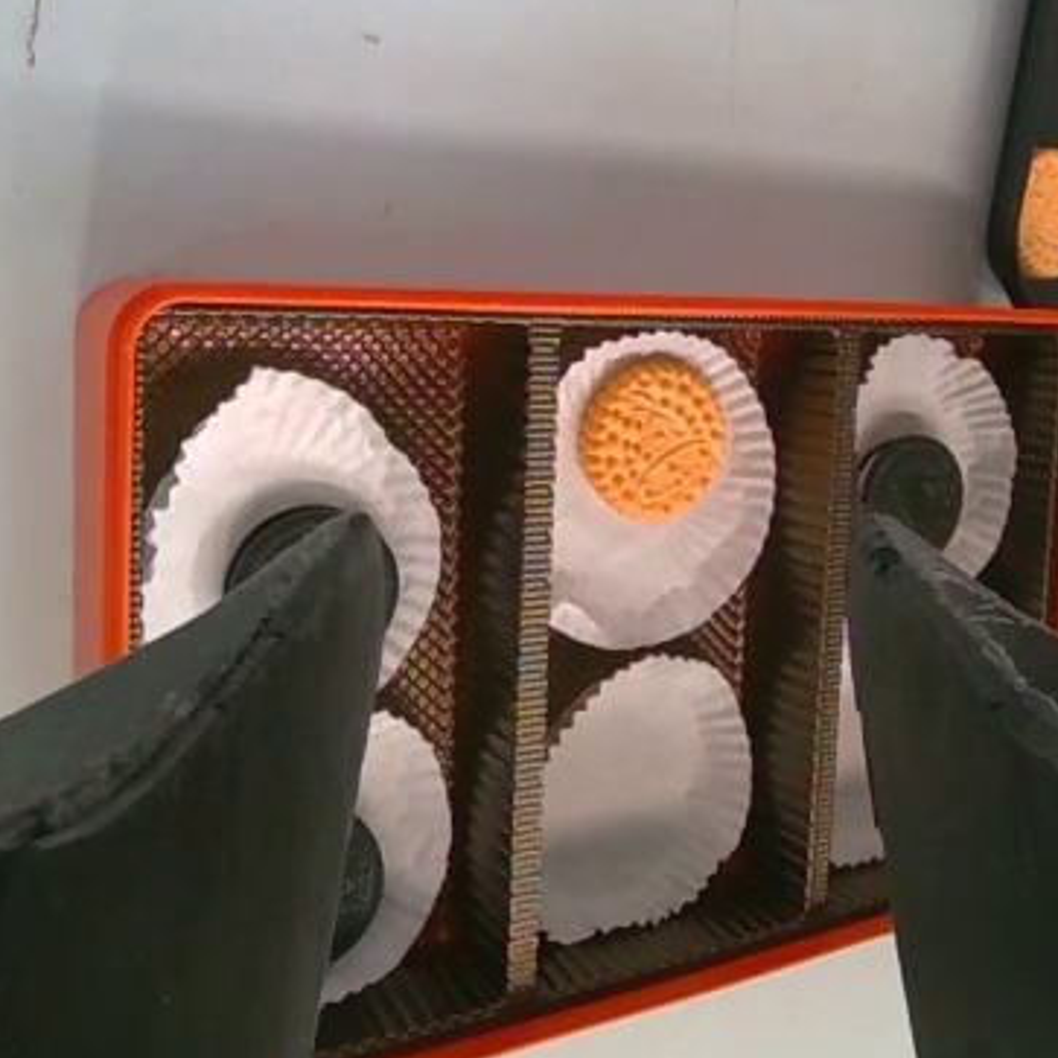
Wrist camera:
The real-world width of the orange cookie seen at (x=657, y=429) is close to 4.8 cm.
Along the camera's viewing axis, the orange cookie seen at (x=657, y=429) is 37.8 cm out.
